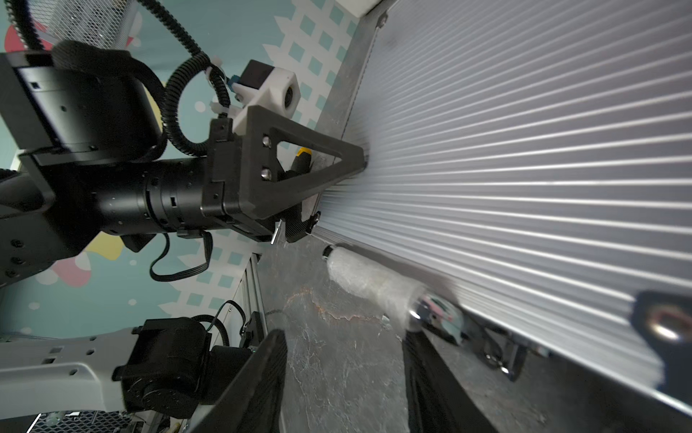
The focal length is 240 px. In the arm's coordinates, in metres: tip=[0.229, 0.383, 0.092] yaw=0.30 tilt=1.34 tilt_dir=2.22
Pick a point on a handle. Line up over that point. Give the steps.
Handle: at (370, 279)
Spot straight below the gripper: (461, 370)
Offset right in the image: about 0.014 m (as if seen from straight overhead; perspective puts the point's pixel left of the landing spot)
Offset up in the image: about 0.023 m
Image right, in the arm's axes = (cos(yaw), sin(yaw)) = (cos(0.30), sin(0.30)) = (0.955, 0.296)
Image up, in the arm's axes = (-sin(yaw), cos(yaw)) = (-0.296, 0.955)
Move = offset right * image right + offset up * image up = 0.014 * (0.955, 0.296) + 0.023 * (-0.296, 0.955) = (0.007, 0.026) m
Goal = tip + move = (0.229, 0.383) + (0.007, 0.026) = (0.236, 0.409) m
Length of the move = sqrt(0.007^2 + 0.026^2) = 0.027 m
Lined up to begin with (within 0.02 m)? 0.027 >= 0.02, so no
